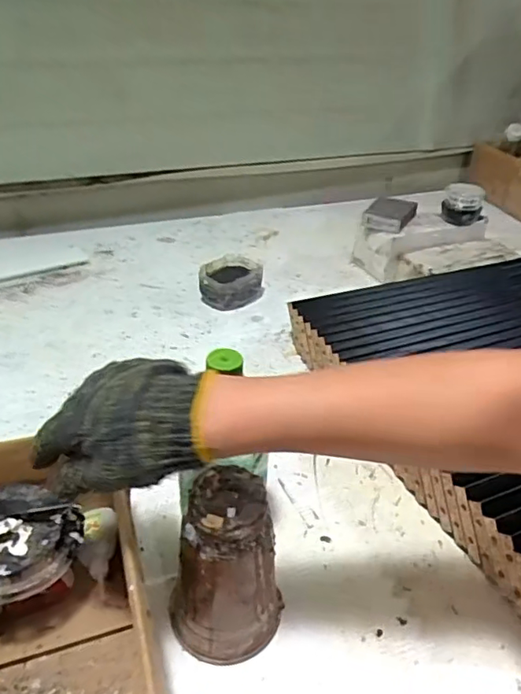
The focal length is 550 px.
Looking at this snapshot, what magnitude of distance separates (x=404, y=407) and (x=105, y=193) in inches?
39.87

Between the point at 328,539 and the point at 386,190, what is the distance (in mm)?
1172

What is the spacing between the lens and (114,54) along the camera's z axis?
105.5cm

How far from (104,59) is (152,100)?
13.8 centimetres

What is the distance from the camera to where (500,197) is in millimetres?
1345

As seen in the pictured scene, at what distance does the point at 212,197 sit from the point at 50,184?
0.36m

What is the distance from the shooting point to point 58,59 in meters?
1.02

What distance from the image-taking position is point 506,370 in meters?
0.32

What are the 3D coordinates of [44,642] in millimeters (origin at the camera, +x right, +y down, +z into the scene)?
(-172, 235, 437)

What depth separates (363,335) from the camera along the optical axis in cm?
74.1

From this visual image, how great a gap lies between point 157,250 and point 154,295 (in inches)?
7.05

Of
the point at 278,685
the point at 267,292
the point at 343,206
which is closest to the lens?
the point at 278,685

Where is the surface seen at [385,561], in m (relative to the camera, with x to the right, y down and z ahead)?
(0.120, 0.207, 0.530)

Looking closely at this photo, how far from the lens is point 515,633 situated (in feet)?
1.56

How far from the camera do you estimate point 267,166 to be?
51.12 inches

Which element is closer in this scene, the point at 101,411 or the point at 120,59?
the point at 101,411

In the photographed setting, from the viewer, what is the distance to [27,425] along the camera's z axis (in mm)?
655

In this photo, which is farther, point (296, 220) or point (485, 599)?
point (296, 220)

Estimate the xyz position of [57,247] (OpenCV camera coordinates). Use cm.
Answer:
(-38.6, -18.9, 104.4)

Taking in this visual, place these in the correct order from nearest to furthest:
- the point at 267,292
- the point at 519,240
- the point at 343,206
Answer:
the point at 267,292 < the point at 519,240 < the point at 343,206

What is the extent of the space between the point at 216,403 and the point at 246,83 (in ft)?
3.52

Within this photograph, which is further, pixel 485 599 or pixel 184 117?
pixel 184 117

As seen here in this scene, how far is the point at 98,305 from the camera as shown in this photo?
35.13 inches
